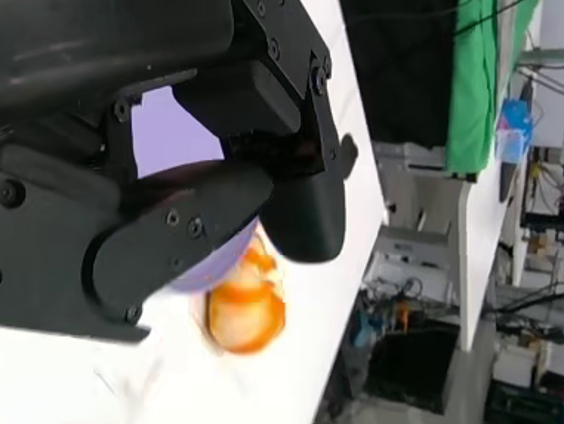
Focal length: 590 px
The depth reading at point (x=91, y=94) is 7.0 centimeters.
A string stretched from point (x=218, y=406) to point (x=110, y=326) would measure 46.3 centimeters.
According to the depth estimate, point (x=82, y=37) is 6.6 centimeters from the camera.
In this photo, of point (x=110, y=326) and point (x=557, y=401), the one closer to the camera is point (x=110, y=326).
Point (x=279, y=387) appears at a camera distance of 65.0 centimeters.
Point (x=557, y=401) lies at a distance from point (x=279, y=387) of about 544.8 centimeters.
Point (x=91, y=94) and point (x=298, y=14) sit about 7.9 centimeters from each other.
